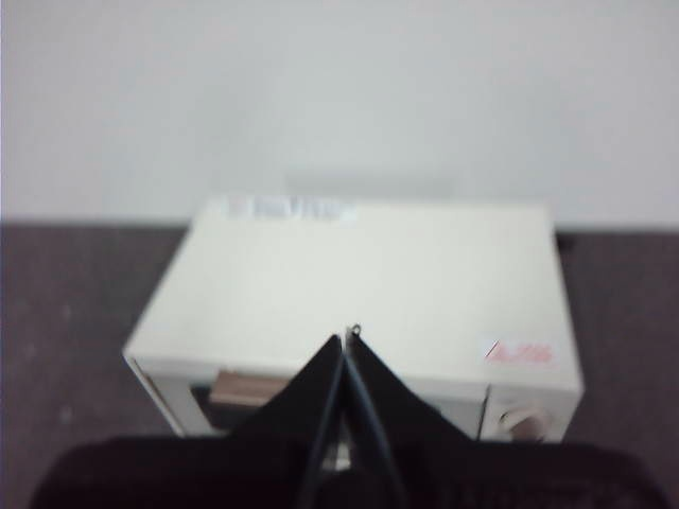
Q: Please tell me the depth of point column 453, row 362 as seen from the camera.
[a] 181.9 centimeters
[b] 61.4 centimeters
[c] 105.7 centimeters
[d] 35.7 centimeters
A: d
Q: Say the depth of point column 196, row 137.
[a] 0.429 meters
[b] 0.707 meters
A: b
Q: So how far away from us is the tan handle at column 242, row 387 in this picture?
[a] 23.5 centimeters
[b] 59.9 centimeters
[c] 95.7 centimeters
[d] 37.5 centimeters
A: d
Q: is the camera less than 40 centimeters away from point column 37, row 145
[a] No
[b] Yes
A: a
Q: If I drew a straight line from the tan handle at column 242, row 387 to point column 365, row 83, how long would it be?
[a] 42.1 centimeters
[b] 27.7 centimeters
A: a
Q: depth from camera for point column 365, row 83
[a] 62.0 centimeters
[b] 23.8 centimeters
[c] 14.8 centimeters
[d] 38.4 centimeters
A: a
